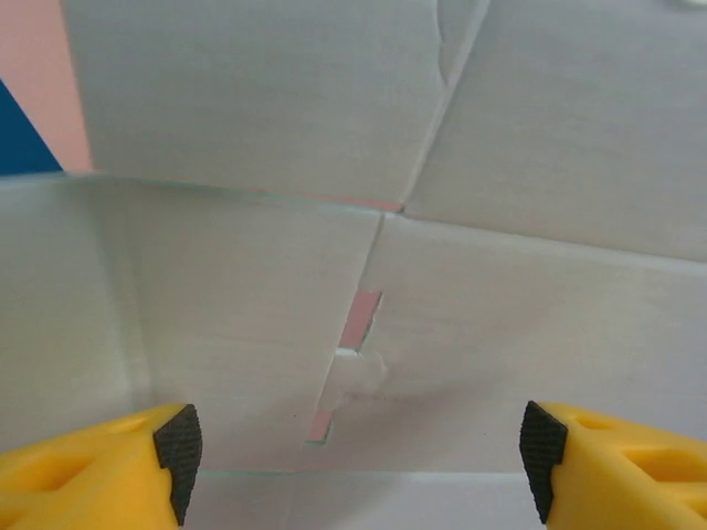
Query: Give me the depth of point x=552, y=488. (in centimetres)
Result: 8.1
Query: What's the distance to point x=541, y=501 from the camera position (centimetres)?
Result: 8.6
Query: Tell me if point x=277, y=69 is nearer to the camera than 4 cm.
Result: No
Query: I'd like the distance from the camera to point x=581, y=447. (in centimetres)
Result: 7.1
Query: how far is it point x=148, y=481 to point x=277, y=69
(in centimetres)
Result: 7.2
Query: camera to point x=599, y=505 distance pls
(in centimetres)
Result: 6.6
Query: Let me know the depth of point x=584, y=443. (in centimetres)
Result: 7.1
